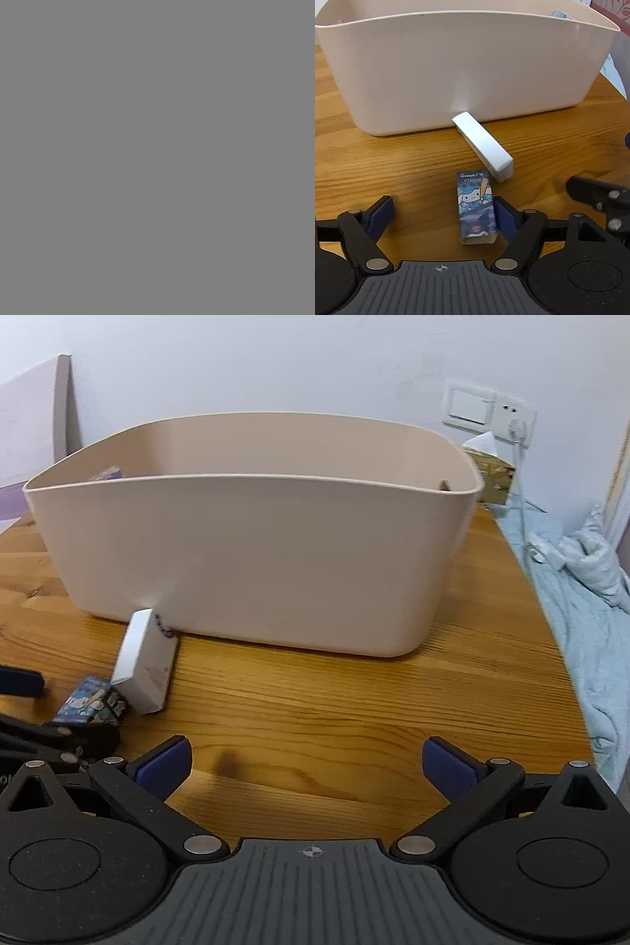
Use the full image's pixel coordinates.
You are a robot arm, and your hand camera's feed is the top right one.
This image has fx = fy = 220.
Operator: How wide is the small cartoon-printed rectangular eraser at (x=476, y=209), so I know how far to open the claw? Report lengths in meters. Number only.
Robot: 0.022
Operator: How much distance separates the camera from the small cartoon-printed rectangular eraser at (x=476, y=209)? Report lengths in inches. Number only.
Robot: 5.3
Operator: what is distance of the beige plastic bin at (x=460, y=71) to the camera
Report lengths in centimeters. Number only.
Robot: 14.6
